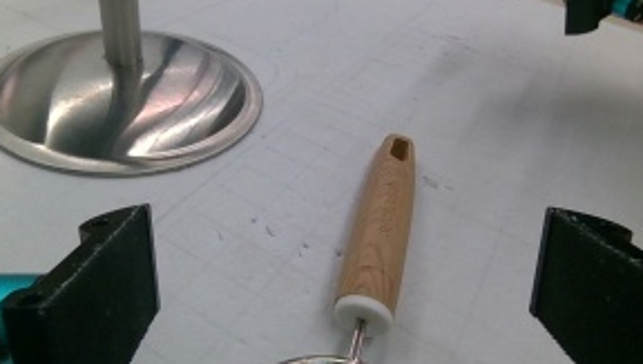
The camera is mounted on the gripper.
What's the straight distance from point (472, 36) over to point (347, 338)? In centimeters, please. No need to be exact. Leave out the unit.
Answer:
33
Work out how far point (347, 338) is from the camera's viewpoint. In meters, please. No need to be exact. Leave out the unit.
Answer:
0.17
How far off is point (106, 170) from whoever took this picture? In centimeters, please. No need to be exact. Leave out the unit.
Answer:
21
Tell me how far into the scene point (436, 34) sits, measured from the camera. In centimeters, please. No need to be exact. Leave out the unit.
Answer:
41
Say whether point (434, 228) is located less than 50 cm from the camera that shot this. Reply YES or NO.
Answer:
YES
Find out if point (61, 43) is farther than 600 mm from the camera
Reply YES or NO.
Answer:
NO
